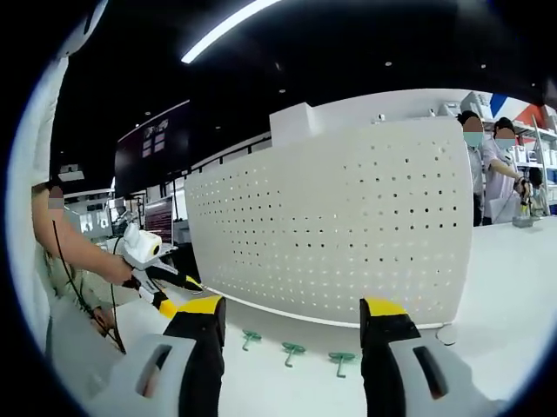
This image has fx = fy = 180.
Prompt: Estimate the distance from the camera to the spot at (386,114). In inches, please.
Response: 85.9 in

Prompt: How far does the camera sit from the spot at (354,165)? In inches, please.
Response: 10.8 in

Prompt: the depth at the spot at (406,220)? In inches, please.
Response: 9.6 in

Prompt: Which is closer: the spot at (431,231), the spot at (349,328)?
Response: the spot at (431,231)

Prompt: Guess how far the spot at (378,227) is from the lens. In inches, please.
Response: 10.5 in

Prompt: Tell me the distance from the viewpoint to the spot at (436,226). In inches, please.
Response: 8.6 in

